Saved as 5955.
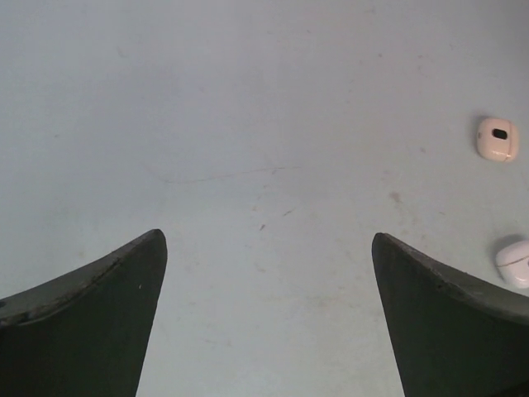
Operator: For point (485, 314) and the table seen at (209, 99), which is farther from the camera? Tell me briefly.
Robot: The table seen at (209, 99), it's more distant.
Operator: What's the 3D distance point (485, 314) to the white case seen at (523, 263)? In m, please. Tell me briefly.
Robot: Around 0.368 meters.
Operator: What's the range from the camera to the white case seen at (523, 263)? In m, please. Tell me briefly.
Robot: It's roughly 0.358 meters from the lens.
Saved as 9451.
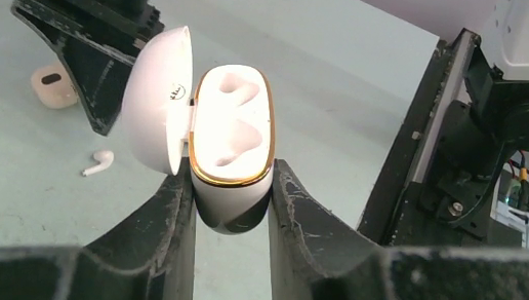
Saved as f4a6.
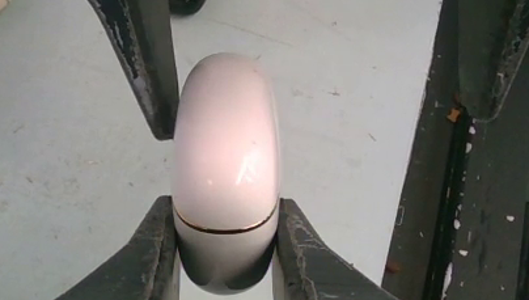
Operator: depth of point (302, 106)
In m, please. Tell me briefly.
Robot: Close to 0.373 meters.
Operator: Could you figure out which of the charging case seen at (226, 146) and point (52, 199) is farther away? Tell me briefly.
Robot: It would be point (52, 199).
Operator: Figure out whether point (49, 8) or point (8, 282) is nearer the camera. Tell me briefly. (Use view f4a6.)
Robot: The nearer one is point (8, 282).
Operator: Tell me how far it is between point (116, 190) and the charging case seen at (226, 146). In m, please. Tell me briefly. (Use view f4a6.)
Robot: roughly 0.243 meters
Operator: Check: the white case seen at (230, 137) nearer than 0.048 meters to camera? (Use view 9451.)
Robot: no
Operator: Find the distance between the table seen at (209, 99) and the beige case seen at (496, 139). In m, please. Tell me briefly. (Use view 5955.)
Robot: I get 0.332 meters.
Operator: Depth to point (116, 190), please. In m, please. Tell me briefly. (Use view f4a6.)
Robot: About 0.340 meters from the camera.
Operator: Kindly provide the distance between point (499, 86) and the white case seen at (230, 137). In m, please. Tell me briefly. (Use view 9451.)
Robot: About 0.350 meters apart.
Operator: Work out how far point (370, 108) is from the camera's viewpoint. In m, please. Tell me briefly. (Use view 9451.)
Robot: 0.546 meters from the camera.
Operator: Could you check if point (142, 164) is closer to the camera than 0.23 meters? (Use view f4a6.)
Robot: no
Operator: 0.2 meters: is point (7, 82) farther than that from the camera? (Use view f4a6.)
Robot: yes
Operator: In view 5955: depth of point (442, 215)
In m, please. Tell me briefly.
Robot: Point (442, 215) sits about 0.389 meters away.
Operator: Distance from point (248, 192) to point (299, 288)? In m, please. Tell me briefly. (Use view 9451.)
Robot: About 0.043 meters, straight-line.
